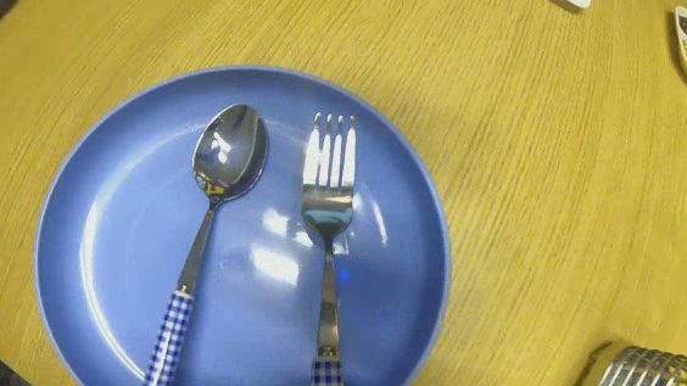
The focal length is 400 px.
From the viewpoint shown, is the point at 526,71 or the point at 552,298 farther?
the point at 526,71

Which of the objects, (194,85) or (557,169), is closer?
(194,85)

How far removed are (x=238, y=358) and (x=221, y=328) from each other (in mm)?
19

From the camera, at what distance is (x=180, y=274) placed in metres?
0.181

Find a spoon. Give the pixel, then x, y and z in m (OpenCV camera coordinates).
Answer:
[206,228], at (-0.065, 0.018, 0.181)

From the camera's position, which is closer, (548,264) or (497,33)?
(548,264)

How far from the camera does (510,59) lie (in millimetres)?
237

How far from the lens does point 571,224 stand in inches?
8.31

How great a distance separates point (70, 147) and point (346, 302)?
195mm

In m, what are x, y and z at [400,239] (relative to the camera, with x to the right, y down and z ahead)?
(0.027, 0.025, 0.188)

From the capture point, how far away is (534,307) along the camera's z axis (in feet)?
0.647

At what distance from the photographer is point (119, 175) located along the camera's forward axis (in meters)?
0.185

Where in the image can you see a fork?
(329,217)

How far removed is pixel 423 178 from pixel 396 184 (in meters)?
0.016

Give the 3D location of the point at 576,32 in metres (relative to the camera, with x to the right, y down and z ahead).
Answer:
(0.181, -0.155, 0.252)

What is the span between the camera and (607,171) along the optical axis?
22.2cm

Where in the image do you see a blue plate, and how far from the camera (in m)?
(115, 253), 0.180 m

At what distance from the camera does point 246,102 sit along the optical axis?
196 mm

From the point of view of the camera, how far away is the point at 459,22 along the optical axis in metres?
0.243

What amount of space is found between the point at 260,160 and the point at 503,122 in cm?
14.3
